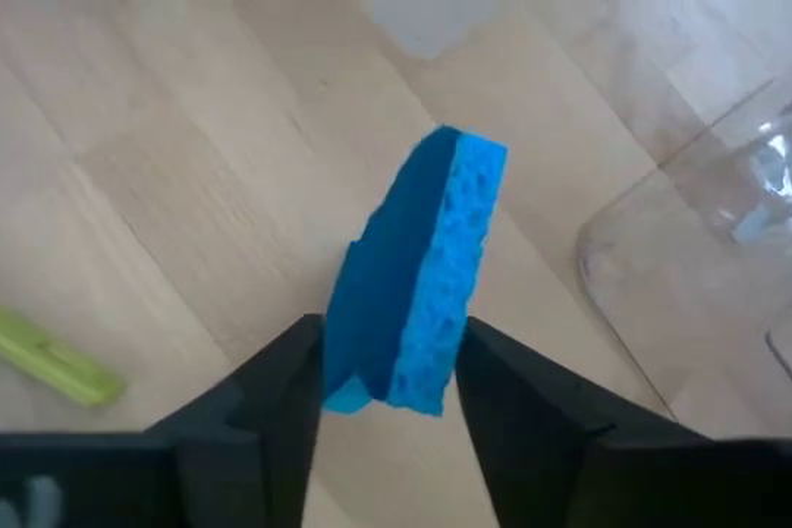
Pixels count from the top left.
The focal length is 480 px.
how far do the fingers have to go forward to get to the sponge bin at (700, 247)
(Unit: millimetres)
Approximately 142 mm.

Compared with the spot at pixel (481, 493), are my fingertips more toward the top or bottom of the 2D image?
The fingertips are closer to the top edge than the spot at pixel (481, 493).

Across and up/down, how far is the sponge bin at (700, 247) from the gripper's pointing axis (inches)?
You'd move 6.9 in to the right and 0.9 in down.

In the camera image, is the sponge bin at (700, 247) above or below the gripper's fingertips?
The sponge bin at (700, 247) appears above the gripper's fingertips in the camera image.

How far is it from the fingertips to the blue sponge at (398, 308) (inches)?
0.5 in away.

